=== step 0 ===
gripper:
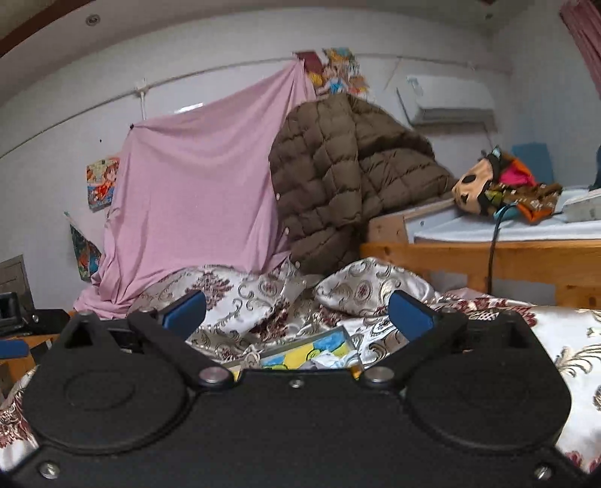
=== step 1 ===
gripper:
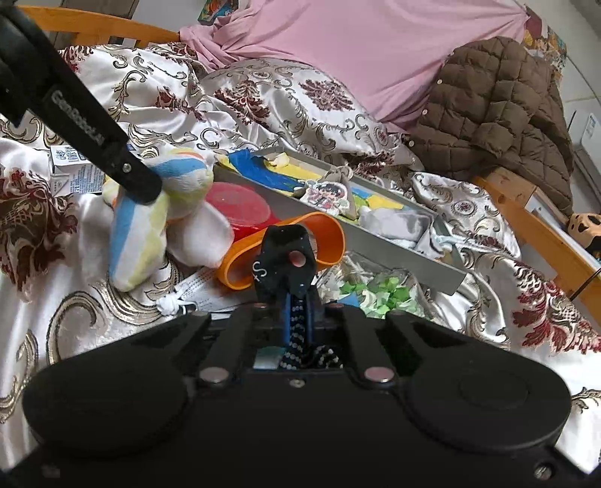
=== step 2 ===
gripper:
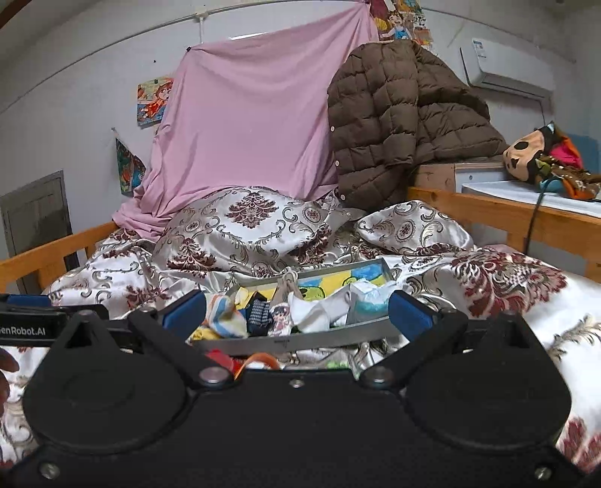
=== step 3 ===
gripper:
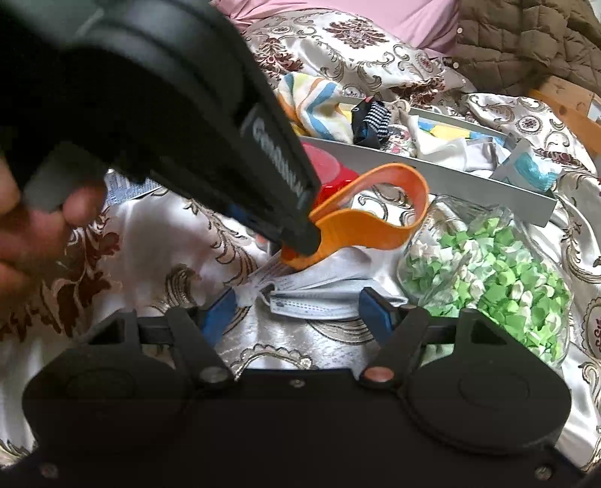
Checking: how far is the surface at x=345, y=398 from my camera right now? 2.0 inches
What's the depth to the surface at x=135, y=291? 7.0 inches
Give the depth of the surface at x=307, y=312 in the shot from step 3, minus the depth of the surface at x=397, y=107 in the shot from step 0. -57.9 inches
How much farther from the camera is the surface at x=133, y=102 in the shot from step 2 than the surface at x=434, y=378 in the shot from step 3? 50.7 inches
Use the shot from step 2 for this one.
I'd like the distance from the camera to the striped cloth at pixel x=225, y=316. 17.2 inches
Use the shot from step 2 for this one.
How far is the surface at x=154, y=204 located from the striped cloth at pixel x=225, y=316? 33.9 inches
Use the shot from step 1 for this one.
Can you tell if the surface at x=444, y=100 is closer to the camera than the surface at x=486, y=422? Nope
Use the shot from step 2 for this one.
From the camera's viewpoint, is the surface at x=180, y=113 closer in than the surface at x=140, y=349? Nope
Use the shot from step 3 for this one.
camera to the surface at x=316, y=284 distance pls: 6.9 inches
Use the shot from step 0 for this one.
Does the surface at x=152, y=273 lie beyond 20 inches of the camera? Yep
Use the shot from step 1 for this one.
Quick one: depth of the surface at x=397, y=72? 39.4 inches
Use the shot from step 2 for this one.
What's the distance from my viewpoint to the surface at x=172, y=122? 48.0 inches
